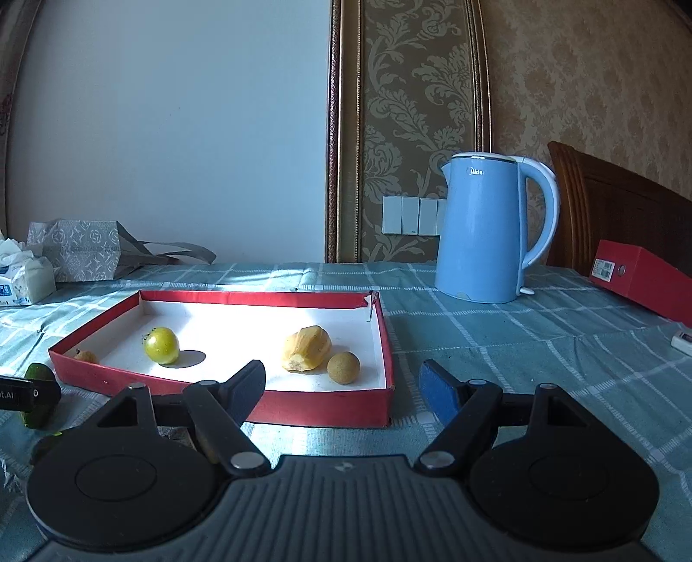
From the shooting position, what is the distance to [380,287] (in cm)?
53.3

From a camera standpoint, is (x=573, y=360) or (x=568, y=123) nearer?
(x=573, y=360)

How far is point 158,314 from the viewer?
0.378m

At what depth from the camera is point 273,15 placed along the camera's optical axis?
0.620m

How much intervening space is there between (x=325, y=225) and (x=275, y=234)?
0.137 metres

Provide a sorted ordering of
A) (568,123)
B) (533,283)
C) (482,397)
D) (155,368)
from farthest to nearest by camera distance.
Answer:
(568,123) > (533,283) > (155,368) > (482,397)

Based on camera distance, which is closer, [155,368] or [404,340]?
[155,368]

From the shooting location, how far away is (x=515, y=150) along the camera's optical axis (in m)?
0.766

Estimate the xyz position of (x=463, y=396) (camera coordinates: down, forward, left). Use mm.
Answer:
(34, 93, -38)

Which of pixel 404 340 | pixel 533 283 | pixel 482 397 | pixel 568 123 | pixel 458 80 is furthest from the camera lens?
pixel 568 123

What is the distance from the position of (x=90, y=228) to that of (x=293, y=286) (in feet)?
1.435

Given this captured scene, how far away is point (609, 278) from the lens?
476mm

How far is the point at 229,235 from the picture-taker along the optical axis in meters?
0.784

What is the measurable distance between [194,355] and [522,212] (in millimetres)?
491

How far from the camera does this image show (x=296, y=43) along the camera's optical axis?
2.127 ft

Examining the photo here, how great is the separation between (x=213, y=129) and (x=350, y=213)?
1.399ft

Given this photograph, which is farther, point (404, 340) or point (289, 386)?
point (404, 340)

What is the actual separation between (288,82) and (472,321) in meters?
0.693

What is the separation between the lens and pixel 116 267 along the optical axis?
51.0cm

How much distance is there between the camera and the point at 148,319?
36.6 cm

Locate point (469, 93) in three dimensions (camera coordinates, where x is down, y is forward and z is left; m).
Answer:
(-0.495, 0.673, -0.322)

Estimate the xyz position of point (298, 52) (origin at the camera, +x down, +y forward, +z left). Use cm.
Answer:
(-59.3, 65.7, 11.3)

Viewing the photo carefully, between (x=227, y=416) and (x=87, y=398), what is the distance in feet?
0.804
